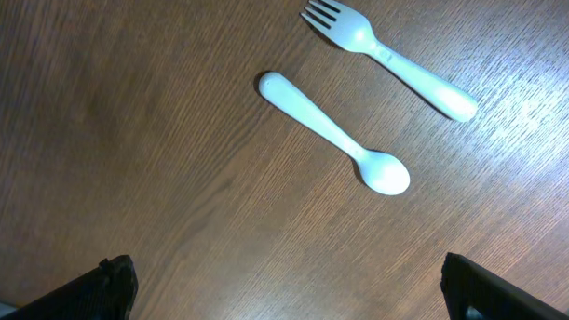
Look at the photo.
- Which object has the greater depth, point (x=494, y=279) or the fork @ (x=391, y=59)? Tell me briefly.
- Looks like the fork @ (x=391, y=59).
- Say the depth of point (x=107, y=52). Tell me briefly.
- Approximately 23.4 cm.
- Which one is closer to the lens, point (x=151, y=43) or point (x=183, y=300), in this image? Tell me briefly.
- Going with point (x=151, y=43).
